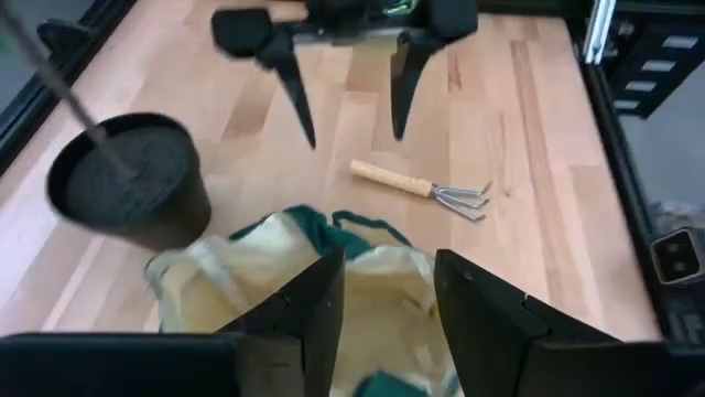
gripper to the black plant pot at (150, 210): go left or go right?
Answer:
Left
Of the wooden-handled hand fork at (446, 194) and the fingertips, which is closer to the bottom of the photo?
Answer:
The fingertips
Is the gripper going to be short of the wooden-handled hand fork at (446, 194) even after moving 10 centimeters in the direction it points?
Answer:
Yes
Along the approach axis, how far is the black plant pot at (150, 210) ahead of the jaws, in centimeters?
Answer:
17.4 centimeters
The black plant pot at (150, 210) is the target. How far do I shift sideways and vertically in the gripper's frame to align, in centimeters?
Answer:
Left by 17.9 centimeters, down by 5.0 centimeters
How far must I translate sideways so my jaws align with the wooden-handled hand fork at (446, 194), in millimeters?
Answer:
Right by 91 millimeters
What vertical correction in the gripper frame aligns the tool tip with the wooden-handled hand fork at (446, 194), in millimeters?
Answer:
Down by 73 millimeters
